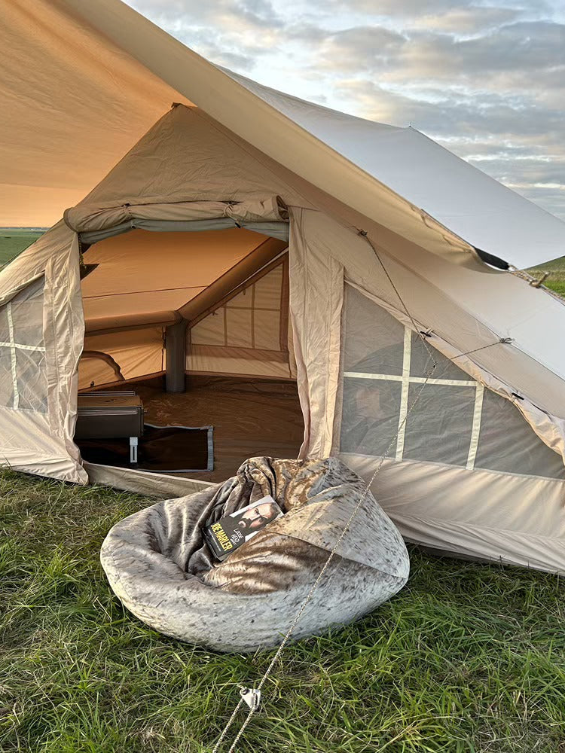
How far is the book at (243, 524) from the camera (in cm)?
259.0
